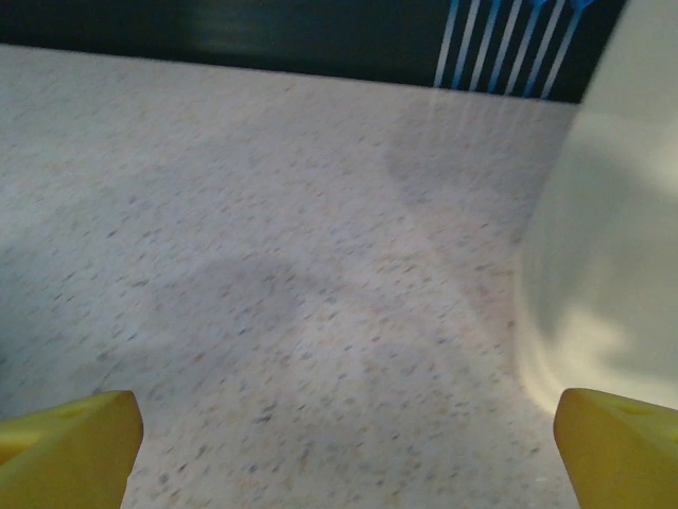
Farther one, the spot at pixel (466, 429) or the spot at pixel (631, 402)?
Between the spot at pixel (631, 402) and the spot at pixel (466, 429), the one that lies farther from the camera is the spot at pixel (466, 429).
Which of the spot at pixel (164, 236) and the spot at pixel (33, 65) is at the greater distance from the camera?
Comparing the spot at pixel (33, 65) and the spot at pixel (164, 236), the more distant object is the spot at pixel (33, 65).
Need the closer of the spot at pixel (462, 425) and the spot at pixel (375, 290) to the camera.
When the spot at pixel (462, 425) and the spot at pixel (375, 290) are compared by distance to the camera, the closer is the spot at pixel (462, 425).
